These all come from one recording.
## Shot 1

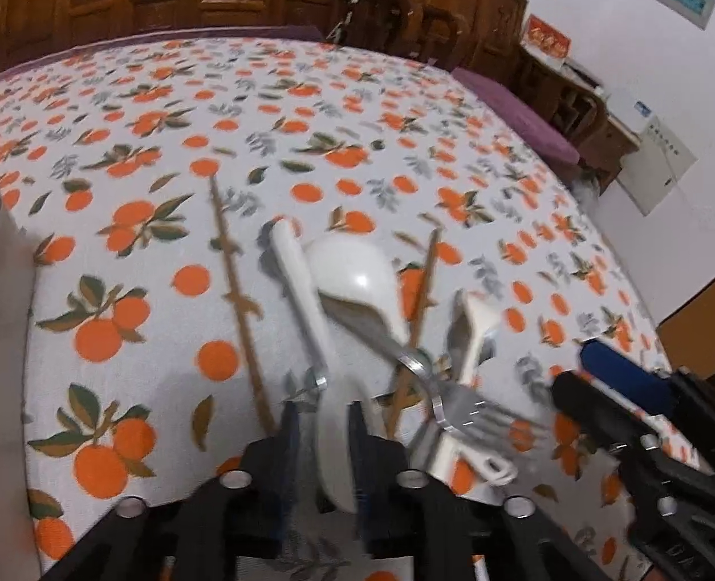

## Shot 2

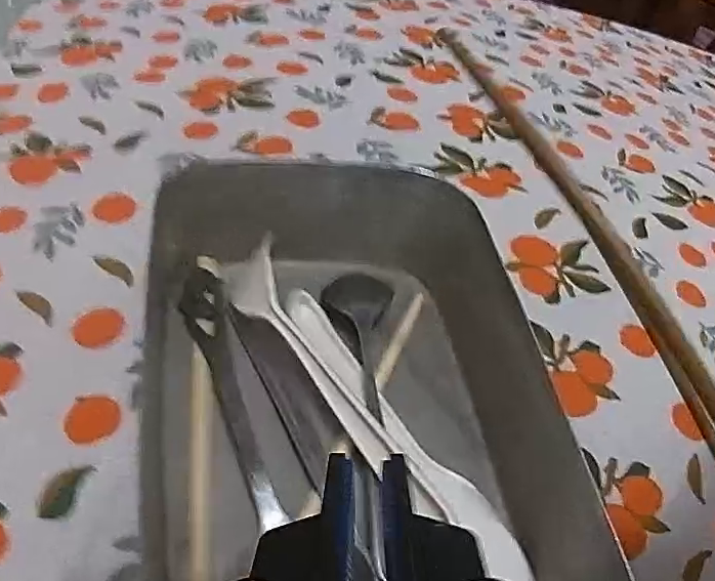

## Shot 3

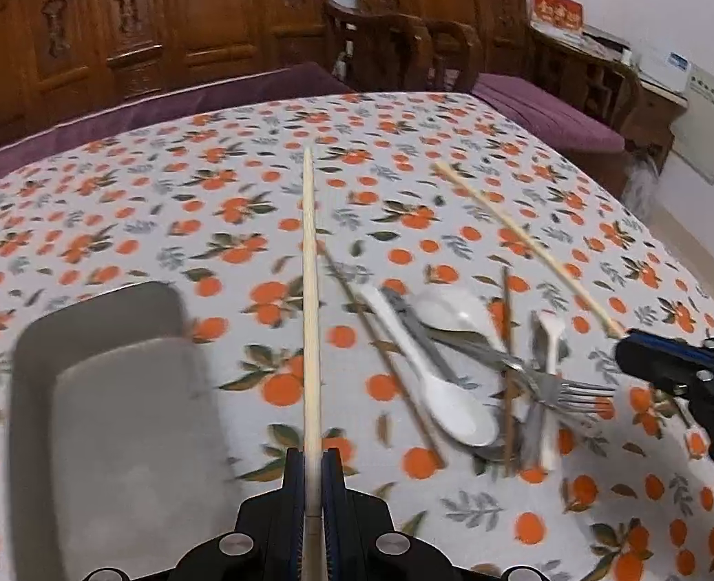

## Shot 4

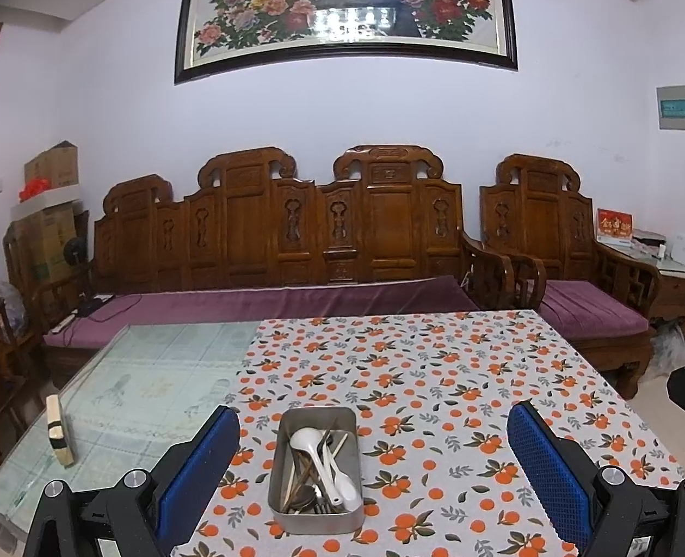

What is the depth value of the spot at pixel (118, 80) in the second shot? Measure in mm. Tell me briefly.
369 millimeters, roughly.

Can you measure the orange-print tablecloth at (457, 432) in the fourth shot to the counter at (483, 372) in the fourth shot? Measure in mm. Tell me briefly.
~204 millimeters

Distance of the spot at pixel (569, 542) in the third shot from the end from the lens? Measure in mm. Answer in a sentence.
It's 176 millimeters away.

